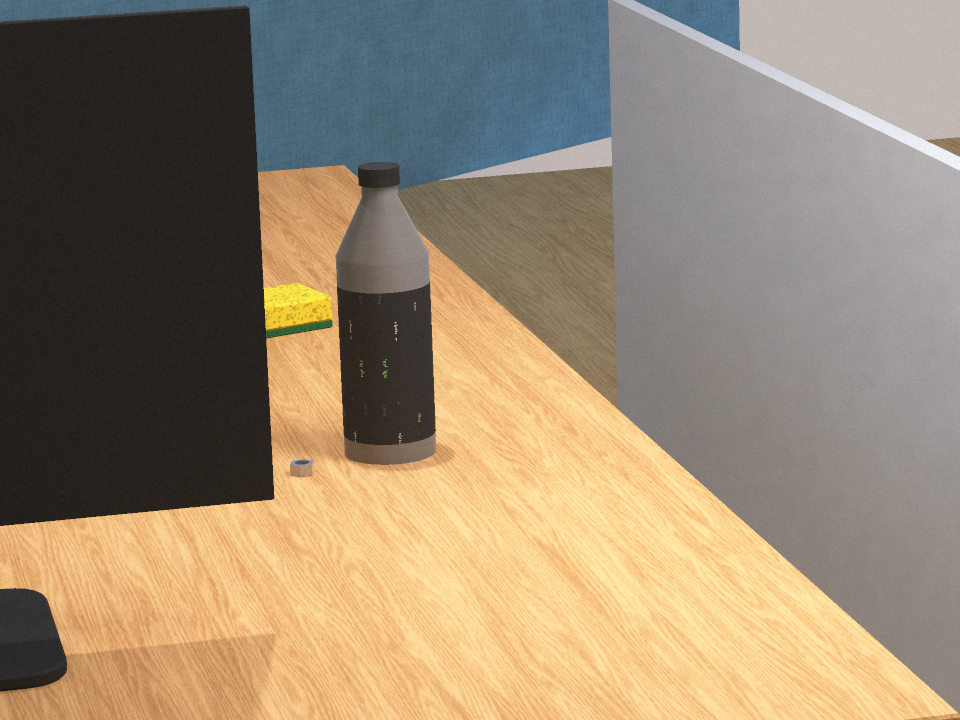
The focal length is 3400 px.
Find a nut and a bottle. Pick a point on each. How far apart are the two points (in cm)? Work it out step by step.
Nut: at (302, 468), depth: about 244.5 cm
Bottle: at (385, 328), depth: about 244.4 cm
Offset across the image: about 11.7 cm
Depth offset = 244.5 - 244.4 = 0.1 cm
Straight-line distance = sqrt(offset across the image^2 + depth offset^2) = sqrt(11.7^2 + 0.1^2) = 11.7 cm
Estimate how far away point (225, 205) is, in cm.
207.2
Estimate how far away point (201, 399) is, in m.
2.098
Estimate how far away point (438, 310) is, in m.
2.922
